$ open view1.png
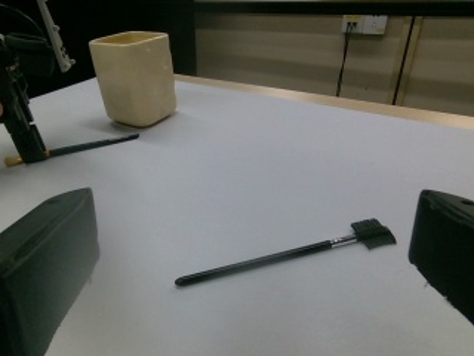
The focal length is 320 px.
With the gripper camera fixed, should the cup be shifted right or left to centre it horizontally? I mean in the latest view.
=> right
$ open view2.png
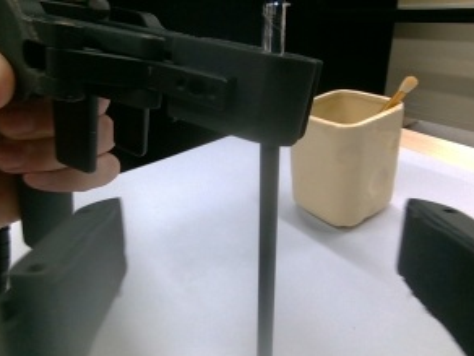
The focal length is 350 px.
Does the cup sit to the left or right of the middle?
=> right
